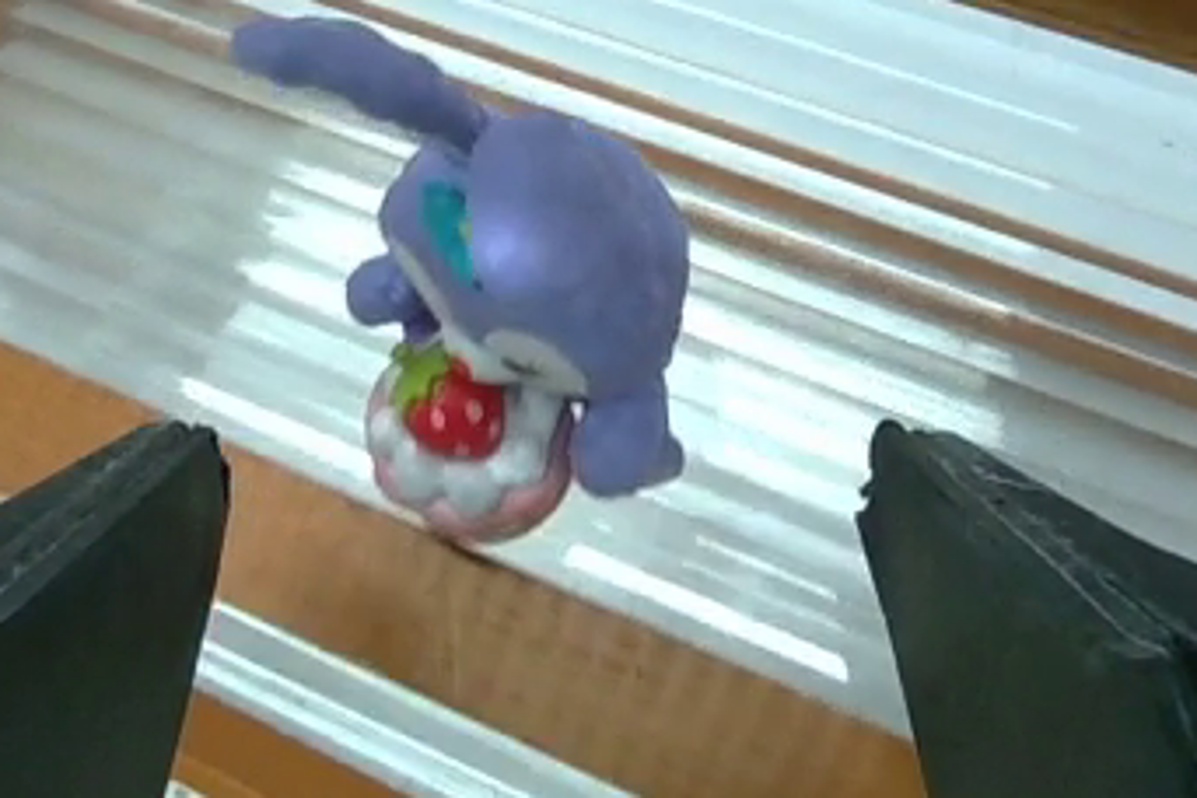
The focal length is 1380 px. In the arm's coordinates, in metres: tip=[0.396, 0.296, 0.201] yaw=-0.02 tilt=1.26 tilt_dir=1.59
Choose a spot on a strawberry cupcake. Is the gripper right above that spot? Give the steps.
Strawberry cupcake: pixel (474, 456)
Going straight down, the gripper lands at: (542, 439)
Error right in the picture ≈ -0.009 m
Error up in the picture ≈ -0.001 m
Picture right, in the arm's axes = (cos(yaw), sin(yaw)) = (cos(-0.02), sin(-0.02)) = (1.000, -0.020)
Picture up, in the arm's axes = (-sin(yaw), cos(yaw)) = (0.020, 1.000)
Move = error right · picture right + error up · picture up = -0.009 · (1.000, -0.020) + (-0.001) · (0.020, 1.000) = (-0.009, -0.001) m
New position = tip + move = (0.396, 0.296) + (-0.009, -0.001) = (0.387, 0.295) m
Length of the move = √((-0.009)² + (-0.001)²) = 0.009 m
Lined up (within 0.02 m)? 0.009 < 0.02, so yes
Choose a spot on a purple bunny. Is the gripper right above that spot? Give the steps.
Purple bunny: pixel (537, 239)
Going straight down, the gripper lands at: (542, 439)
Error right in the picture ≈ 0.003 m
Error up in the picture ≈ 0.015 m
Picture right, in the arm's axes = (cos(yaw), sin(yaw)) = (cos(-0.02), sin(-0.02)) = (1.000, -0.020)
Picture up, in the arm's axes = (-sin(yaw), cos(yaw)) = (0.020, 1.000)
Move = error right · picture right + error up · picture up = 0.003 · (1.000, -0.020) + 0.015 · (0.020, 1.000) = (0.003, 0.015) m
New position = tip + move = (0.396, 0.296) + (0.003, 0.015) = (0.399, 0.311) m
Length of the move = √(0.003² + 0.015²) = 0.015 m
Lined up (within 0.02 m)? 0.015 < 0.02, so yes
